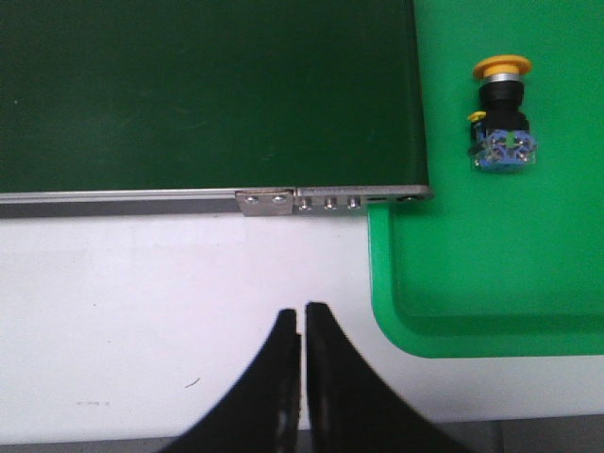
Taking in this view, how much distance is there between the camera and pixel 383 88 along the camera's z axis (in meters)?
0.27

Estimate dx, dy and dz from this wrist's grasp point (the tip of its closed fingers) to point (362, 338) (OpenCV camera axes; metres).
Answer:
(0.040, 0.050, 0.194)

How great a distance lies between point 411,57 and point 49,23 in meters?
0.21

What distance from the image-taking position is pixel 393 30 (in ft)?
0.92

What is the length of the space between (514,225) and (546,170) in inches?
1.91

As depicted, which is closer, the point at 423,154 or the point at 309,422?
the point at 309,422

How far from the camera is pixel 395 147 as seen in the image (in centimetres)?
26.6

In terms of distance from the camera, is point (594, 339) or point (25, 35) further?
point (594, 339)

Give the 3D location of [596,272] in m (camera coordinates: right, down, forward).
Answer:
(0.206, 0.039, 0.324)

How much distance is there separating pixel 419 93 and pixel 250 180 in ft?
0.37

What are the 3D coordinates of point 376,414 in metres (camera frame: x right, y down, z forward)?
(0.011, 0.029, 0.069)

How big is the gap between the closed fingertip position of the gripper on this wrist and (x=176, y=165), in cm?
16.9

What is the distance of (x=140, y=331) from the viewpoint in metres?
0.30

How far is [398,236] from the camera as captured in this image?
323mm

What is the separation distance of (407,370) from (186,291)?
6.12 inches

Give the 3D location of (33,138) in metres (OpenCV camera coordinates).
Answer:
(-0.144, -0.042, 0.255)

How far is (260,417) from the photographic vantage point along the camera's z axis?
68 millimetres

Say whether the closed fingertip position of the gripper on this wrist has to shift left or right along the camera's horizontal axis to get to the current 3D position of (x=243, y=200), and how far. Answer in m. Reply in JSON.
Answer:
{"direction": "left", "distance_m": 0.035}

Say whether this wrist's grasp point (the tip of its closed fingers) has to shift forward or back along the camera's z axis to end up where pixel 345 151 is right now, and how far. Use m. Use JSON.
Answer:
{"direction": "forward", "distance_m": 0.148}

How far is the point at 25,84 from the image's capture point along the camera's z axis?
26.0cm

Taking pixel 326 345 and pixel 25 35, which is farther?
pixel 25 35

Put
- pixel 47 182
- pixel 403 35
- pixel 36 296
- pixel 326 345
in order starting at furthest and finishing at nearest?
pixel 36 296
pixel 403 35
pixel 47 182
pixel 326 345

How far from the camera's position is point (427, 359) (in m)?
0.31

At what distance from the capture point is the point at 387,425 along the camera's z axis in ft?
0.22

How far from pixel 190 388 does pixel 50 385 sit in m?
0.09

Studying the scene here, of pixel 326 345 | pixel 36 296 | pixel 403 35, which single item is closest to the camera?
pixel 326 345

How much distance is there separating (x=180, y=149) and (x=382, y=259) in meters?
0.14
